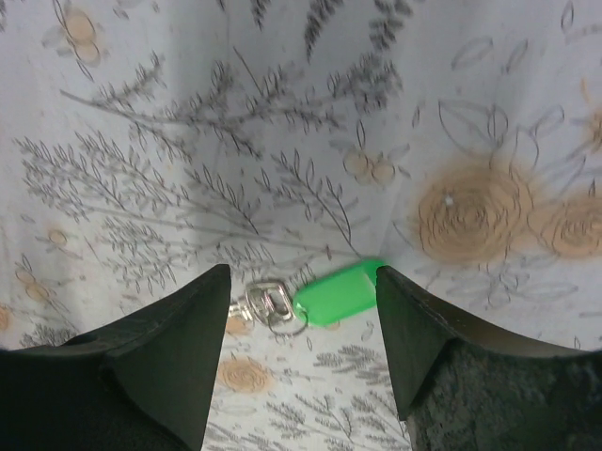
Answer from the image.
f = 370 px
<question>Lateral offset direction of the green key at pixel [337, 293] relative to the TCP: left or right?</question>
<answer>Right.</answer>
